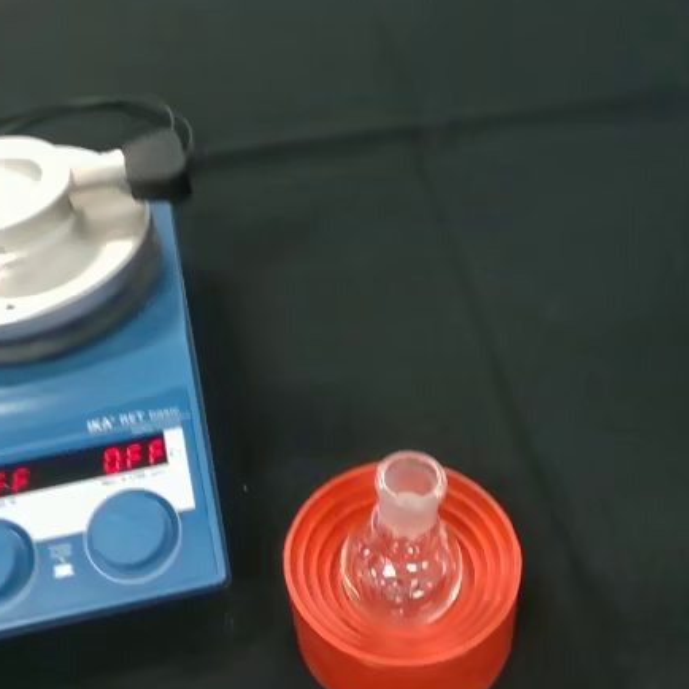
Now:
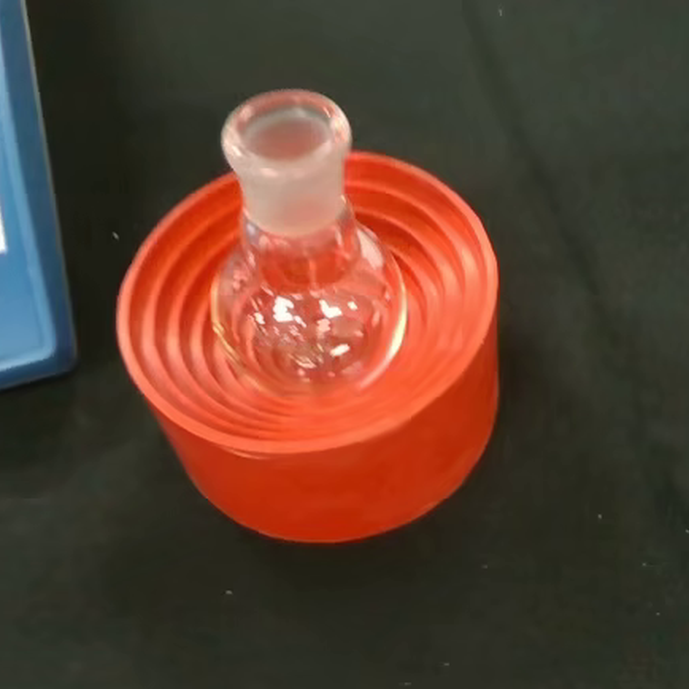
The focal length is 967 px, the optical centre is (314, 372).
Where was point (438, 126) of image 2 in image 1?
[468, 426]
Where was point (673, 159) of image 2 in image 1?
[624, 467]
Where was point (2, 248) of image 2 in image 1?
[192, 506]
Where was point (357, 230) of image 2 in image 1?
[438, 525]
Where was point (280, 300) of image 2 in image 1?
[388, 565]
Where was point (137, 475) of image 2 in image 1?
[273, 666]
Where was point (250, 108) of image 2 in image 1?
[390, 460]
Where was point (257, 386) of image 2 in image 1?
[367, 615]
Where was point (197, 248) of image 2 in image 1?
[327, 519]
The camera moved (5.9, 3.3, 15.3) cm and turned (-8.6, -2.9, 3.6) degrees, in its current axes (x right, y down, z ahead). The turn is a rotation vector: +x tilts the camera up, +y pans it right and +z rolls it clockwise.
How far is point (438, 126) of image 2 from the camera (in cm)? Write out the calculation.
Same point in image 1: (468, 426)
Lens distortion: small
Without the rotation = (468, 426) rotated by (8.6, 2.9, -3.6) degrees = (518, 269)
Disparity in y = 269 - 126 = 143 px
Pixels from centre = 269 - 372 = -103 px
Depth = (focal length * move down - pixels from centre * move ahead) / disparity = (967 * 3.3 - (-103) * 15.3) / 143 = (3191.1 - (-1575.9)) / 143 = 4767 / 143 = 33.3 cm
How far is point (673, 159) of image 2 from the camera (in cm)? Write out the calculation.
Same point in image 1: (624, 467)
Lens distortion: small
Without the rotation = (624, 467) rotated by (8.6, 2.9, -3.6) degrees = (679, 300)
Disparity in y = 300 - 159 = 141 px
Pixels from centre = 300 - 372 = -72 px
Depth = (focal length * move down - pixels from centre * move ahead) / disparity = (967 * 3.3 - (-72) * 15.3) / 141 = (3191.1 - (-1101.6)) / 141 = 4292.7 / 141 = 30.4 cm
